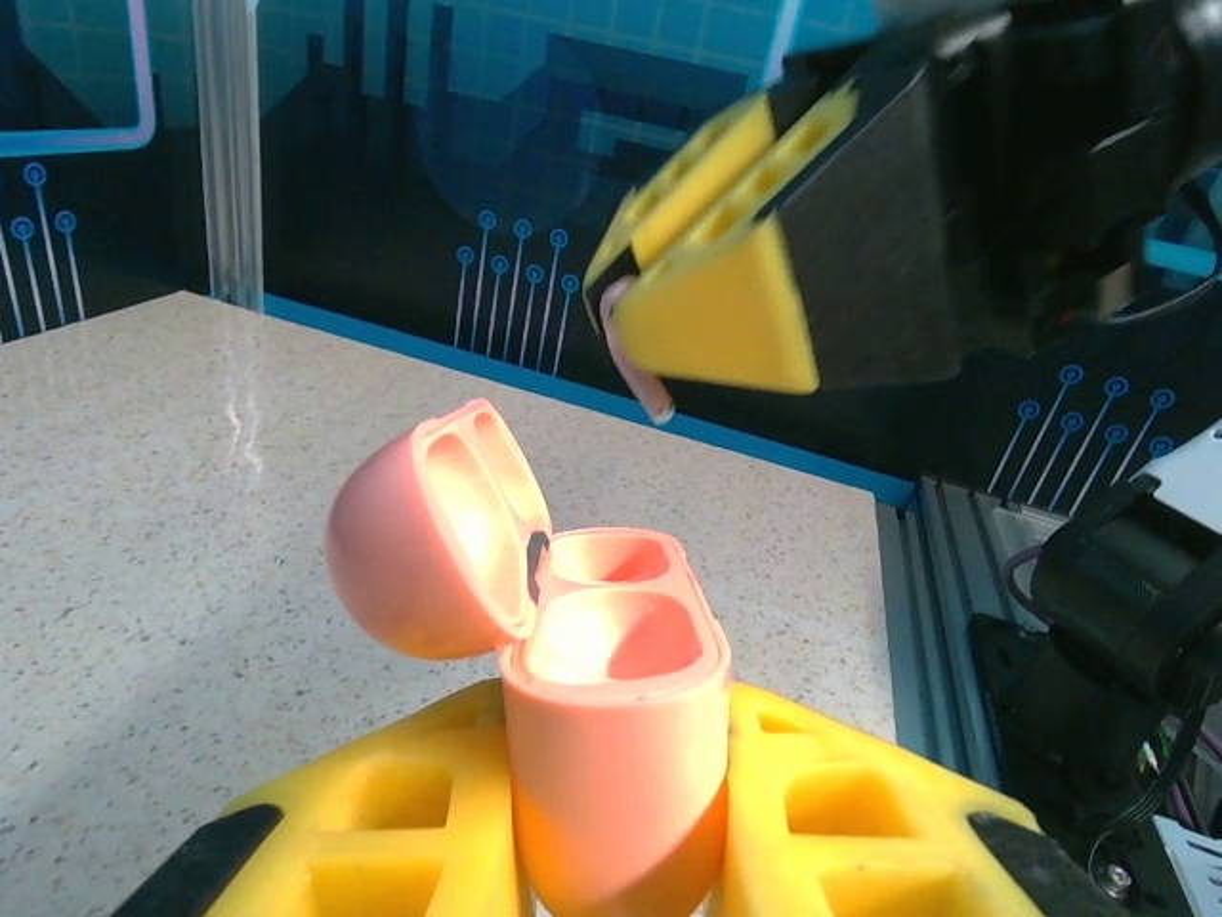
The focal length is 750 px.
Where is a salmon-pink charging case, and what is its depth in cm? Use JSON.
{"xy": [447, 558], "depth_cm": 5.9}
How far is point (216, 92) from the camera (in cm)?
69.8
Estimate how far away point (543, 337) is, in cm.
74.3
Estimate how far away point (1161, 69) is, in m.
0.125
